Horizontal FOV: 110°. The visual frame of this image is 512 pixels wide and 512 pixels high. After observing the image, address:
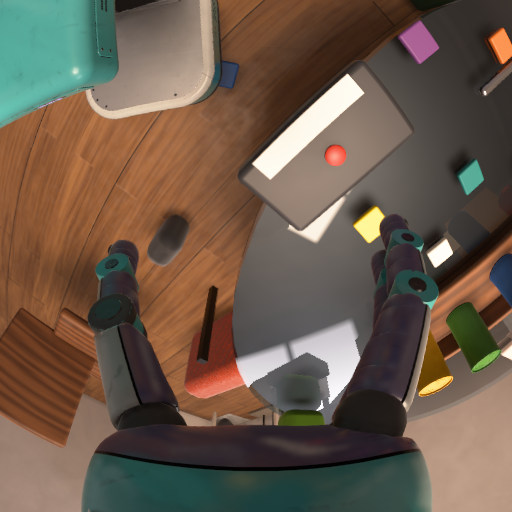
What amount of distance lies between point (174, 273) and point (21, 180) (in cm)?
103.6

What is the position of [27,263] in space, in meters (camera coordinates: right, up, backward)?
(-1.541, -0.051, -1.331)

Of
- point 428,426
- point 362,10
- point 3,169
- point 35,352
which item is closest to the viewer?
point 362,10

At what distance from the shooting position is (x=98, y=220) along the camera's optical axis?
1166mm

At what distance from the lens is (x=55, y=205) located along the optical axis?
1103 millimetres

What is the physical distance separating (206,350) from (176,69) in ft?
3.454

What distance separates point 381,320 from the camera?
6.4 centimetres

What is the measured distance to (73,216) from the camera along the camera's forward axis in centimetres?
114.6

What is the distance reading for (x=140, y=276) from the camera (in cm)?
137.7

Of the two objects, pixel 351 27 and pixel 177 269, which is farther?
pixel 177 269

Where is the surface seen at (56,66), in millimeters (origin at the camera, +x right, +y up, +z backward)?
(-172, 163, -141)

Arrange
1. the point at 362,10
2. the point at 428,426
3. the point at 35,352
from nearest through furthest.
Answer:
the point at 362,10 → the point at 35,352 → the point at 428,426

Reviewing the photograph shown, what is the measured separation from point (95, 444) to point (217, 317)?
8.556 feet

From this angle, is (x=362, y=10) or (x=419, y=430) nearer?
(x=362, y=10)

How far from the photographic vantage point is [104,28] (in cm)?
15.4

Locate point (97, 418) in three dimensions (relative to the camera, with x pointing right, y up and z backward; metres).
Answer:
(-1.965, -2.015, -2.460)

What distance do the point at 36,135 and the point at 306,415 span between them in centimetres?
158.8

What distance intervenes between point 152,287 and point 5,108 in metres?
1.353

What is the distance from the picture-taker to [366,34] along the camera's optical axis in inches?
27.29

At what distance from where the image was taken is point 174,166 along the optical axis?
1026 millimetres

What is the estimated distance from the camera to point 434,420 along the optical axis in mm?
1920

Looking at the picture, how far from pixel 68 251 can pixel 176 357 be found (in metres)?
1.090

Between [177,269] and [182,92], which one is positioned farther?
[177,269]
